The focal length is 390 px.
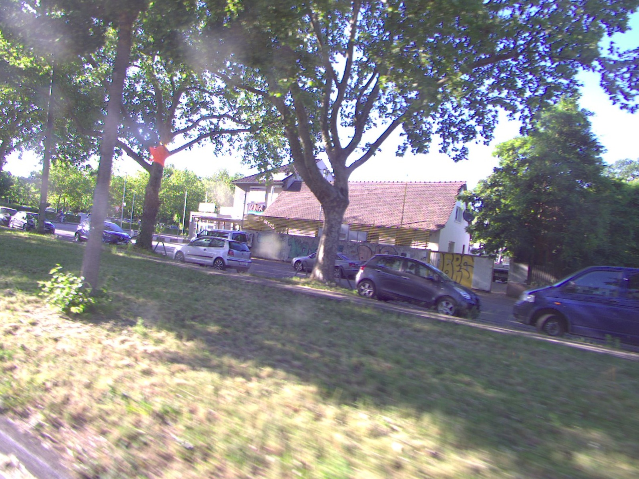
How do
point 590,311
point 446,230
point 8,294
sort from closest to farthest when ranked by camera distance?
point 8,294, point 590,311, point 446,230

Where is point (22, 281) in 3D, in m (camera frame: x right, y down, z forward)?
(-5.67, 0.77, 7.47)

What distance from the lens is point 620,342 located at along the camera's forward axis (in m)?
8.40

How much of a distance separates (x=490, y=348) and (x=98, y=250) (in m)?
6.03

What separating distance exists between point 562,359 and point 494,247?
14777 millimetres

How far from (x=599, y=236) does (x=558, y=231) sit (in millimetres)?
3953

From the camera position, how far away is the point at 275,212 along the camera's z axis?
111 feet

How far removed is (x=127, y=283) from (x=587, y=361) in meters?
8.74

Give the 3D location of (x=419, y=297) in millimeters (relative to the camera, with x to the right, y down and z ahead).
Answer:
(2864, 1598, 11296)

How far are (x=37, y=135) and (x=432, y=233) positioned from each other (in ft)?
100

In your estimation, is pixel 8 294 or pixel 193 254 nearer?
pixel 8 294

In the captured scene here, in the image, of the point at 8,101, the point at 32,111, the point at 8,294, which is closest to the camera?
the point at 8,294

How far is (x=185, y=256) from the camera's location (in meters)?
17.7

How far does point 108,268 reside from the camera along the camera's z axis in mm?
10854

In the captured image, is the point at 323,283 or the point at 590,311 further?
the point at 323,283

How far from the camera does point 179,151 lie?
2078 centimetres

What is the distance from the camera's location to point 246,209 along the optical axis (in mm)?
38982

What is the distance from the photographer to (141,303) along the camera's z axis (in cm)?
681

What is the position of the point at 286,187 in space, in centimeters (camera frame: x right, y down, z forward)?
(-304, -461, 3611)

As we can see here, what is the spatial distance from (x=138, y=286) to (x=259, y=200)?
29.8 metres

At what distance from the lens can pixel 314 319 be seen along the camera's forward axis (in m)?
7.10

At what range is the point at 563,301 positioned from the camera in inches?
371

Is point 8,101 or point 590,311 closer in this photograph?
point 590,311
